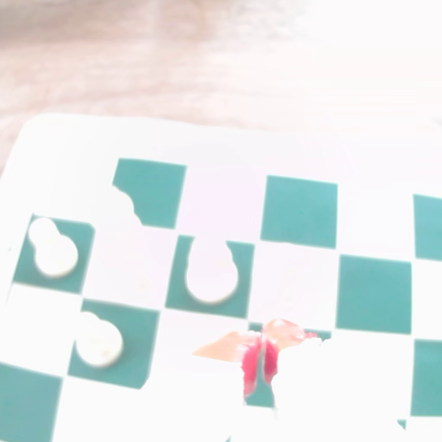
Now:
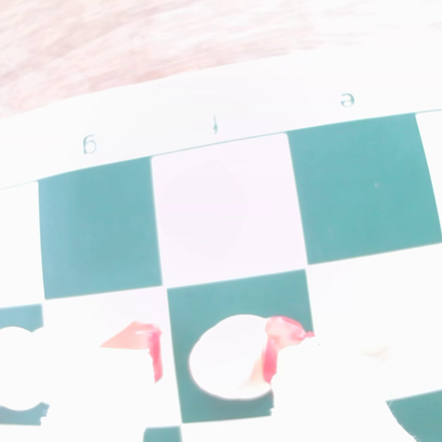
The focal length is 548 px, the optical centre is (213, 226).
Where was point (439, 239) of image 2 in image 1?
[334, 247]
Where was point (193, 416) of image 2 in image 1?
[169, 305]
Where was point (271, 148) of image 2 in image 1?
[255, 180]
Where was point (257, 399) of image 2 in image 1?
[209, 303]
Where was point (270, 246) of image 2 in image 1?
[240, 227]
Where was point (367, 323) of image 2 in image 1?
[282, 280]
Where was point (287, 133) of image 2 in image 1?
[267, 176]
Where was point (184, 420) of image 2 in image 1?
[163, 306]
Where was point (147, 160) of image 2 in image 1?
[184, 167]
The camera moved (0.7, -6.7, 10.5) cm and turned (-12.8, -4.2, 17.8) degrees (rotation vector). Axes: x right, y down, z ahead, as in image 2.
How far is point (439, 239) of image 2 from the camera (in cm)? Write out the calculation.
Match in image 1: (334, 247)
Lens distortion: too large to triangulate
Depth by eye ≈ 13.1 cm
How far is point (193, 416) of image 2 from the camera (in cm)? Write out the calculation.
Match in image 1: (169, 305)
Lens distortion: too large to triangulate
Depth by eye ≈ 13.6 cm
